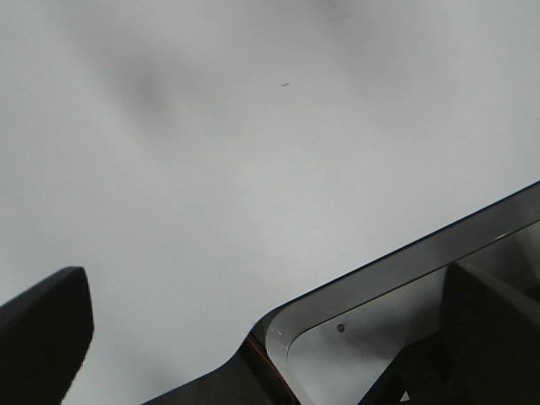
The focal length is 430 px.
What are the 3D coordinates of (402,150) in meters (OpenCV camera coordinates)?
(0.075, -0.030, 0.246)

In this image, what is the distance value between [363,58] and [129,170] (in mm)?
137

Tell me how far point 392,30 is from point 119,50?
5.37 inches

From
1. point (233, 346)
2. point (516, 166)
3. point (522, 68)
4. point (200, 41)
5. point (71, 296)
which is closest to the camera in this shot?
point (71, 296)

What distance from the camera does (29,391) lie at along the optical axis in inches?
3.66

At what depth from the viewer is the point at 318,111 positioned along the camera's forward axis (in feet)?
0.76

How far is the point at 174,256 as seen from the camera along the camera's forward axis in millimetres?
260

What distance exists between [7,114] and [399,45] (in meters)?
0.20

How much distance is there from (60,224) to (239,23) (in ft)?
0.48

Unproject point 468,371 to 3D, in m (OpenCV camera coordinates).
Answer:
(0.049, 0.042, 0.111)

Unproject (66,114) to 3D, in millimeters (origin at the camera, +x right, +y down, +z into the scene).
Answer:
(-104, -45, 222)

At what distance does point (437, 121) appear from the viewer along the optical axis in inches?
9.49

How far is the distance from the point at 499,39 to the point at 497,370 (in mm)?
188

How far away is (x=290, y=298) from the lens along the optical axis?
0.28 meters

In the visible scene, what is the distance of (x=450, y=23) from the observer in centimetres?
21.9

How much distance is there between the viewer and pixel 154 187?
0.24 meters

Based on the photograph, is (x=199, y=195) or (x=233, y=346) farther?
(x=233, y=346)

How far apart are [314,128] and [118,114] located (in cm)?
10.3

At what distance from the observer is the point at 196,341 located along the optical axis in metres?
0.28

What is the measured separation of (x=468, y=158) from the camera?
25.2cm

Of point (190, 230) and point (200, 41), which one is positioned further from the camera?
point (190, 230)

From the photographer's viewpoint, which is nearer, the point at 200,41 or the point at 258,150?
the point at 200,41

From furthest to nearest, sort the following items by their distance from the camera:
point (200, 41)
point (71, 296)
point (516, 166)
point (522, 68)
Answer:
point (516, 166)
point (522, 68)
point (200, 41)
point (71, 296)
